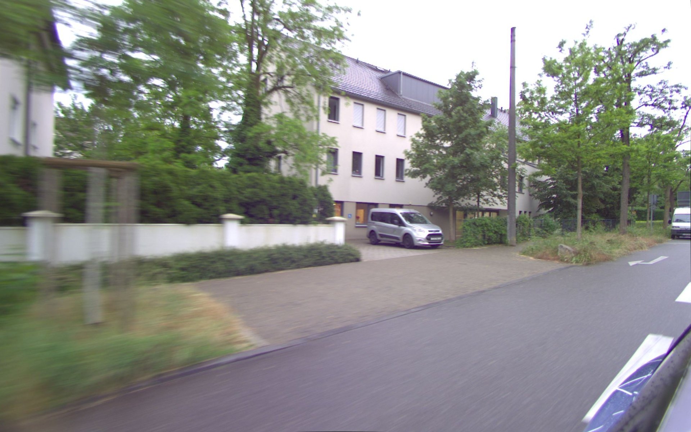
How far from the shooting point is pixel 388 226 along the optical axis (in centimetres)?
1716

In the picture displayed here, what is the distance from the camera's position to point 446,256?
12.6m

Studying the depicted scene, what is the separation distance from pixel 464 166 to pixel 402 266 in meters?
8.83

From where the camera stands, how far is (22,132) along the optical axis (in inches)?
470

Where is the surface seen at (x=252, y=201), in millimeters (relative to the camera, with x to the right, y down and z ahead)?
(-2444, -283, 9924)

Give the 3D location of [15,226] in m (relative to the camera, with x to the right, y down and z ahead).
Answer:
(-6.68, 0.29, 7.34)

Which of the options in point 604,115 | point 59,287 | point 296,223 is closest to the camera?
point 59,287

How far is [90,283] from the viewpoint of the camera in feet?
21.2

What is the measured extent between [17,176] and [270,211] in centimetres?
559

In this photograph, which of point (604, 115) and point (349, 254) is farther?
point (604, 115)

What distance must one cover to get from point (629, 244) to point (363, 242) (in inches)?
473

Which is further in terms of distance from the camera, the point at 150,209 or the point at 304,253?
the point at 304,253

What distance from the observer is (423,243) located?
15.5 m

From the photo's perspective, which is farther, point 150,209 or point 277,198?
point 277,198

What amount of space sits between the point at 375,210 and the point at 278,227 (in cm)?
882

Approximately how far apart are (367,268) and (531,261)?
6.14 metres

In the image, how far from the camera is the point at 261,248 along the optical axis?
9.80 m

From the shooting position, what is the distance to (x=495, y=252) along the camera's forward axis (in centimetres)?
1417

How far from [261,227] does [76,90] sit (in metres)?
6.60

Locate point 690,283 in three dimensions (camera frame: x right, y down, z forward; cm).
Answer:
(815, 161, 832)

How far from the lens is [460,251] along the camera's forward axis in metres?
14.2

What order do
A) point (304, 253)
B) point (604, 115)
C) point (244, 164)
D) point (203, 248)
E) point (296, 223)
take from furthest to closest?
point (604, 115) → point (244, 164) → point (296, 223) → point (304, 253) → point (203, 248)

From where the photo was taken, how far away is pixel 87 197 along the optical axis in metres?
7.42
